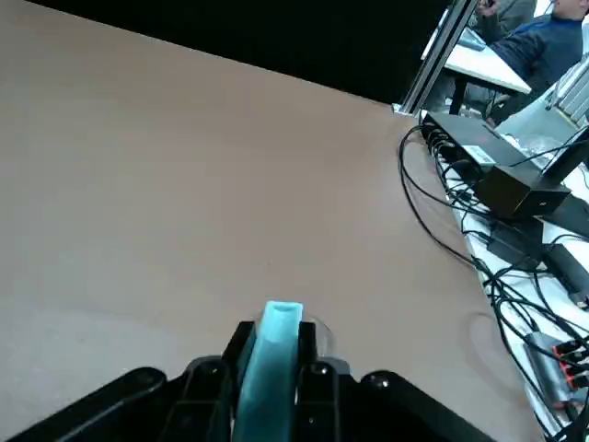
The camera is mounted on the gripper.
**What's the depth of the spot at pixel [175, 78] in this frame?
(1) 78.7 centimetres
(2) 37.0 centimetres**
(1)

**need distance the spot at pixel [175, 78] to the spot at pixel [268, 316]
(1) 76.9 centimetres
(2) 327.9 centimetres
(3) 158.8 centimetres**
(1)

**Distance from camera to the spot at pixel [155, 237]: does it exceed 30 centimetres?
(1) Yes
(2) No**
(1)

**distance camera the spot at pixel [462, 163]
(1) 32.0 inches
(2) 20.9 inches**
(1)

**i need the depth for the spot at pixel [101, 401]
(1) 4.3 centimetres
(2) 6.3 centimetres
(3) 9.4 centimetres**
(3)

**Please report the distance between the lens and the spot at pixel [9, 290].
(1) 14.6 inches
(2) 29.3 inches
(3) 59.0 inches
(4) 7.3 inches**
(1)

